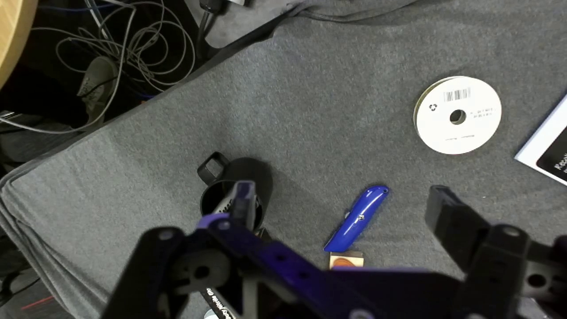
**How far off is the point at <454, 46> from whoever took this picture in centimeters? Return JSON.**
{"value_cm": 40.7}

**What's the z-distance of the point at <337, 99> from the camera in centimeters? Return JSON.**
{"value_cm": 45.0}

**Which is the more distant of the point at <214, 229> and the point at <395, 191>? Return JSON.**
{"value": "point at <395, 191>"}

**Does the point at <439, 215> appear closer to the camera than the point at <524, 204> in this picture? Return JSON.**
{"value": true}

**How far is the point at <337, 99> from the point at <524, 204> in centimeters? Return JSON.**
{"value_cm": 30.9}

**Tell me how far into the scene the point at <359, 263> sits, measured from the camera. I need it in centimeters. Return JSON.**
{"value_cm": 51.7}

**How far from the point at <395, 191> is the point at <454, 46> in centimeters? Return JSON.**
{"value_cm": 21.0}

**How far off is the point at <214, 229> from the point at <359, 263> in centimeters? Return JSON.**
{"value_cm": 45.2}

